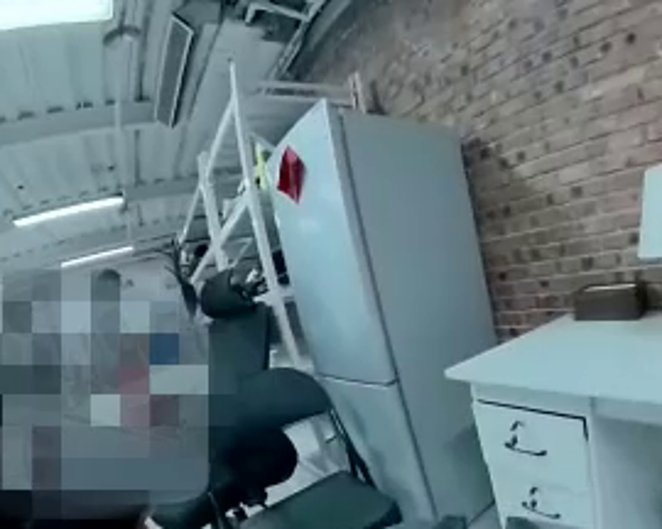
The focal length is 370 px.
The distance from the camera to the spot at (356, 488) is 99.3cm.
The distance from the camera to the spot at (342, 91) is 185.6cm.
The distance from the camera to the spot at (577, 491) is 54.6cm.
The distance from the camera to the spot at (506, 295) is 131.6cm.
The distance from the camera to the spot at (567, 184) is 103.3cm.
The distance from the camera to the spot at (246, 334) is 150.1cm.
